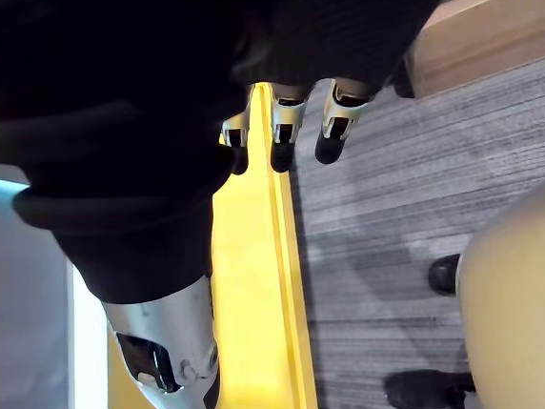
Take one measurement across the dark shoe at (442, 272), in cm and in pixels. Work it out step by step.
Physical size ≈ 6.6 cm
Edge pixels: (440, 294), (445, 257)
Size in pixels = √((445 − 440)² + (294 − 257)²) = 37 px
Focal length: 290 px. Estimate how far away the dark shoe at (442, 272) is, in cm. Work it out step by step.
Distance = focal length × physical size ÷ size in pixels = 290 × 6.6 ÷ 37 = 51.7 cm
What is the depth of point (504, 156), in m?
0.488
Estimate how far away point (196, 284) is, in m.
0.084
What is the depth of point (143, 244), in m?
0.066
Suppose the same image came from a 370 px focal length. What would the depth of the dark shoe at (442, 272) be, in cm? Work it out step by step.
Distance = focal length × physical size ÷ size in pixels = 370 × 6.6 ÷ 37 = 66.0 cm
